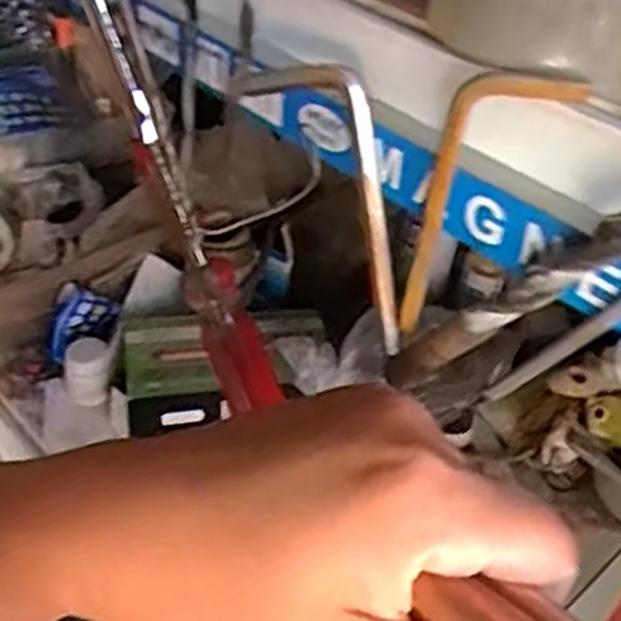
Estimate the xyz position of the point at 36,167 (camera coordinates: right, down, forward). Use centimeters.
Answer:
(-24.0, -12.5, 75.1)

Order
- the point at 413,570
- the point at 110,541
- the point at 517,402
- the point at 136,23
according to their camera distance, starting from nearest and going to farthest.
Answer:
the point at 413,570
the point at 110,541
the point at 136,23
the point at 517,402

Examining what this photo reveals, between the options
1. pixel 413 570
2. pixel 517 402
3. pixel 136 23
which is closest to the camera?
pixel 413 570

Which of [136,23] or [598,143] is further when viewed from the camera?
[136,23]

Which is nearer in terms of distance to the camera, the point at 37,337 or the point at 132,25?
the point at 132,25

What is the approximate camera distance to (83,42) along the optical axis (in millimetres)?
695

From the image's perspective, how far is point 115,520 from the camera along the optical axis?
219mm

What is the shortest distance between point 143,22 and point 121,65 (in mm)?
29

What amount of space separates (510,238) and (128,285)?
56.3 cm

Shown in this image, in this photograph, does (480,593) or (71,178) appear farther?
(71,178)

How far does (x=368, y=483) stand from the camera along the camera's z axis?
0.648 ft

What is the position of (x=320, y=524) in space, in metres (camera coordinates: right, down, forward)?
(0.002, 0.050, 0.199)

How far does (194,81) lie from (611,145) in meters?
0.149

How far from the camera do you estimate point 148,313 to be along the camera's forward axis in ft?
2.302

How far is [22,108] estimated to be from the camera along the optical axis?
2.420 feet

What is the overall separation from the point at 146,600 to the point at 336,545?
0.051 meters

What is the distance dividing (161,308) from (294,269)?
0.122 meters

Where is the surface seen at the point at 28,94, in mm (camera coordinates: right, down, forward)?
(-243, -187, 739)

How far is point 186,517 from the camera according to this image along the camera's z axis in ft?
0.691

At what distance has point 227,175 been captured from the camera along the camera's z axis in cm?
65.9

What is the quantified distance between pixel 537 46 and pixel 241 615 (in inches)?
6.04

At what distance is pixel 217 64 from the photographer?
0.274m

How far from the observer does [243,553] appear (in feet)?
0.664
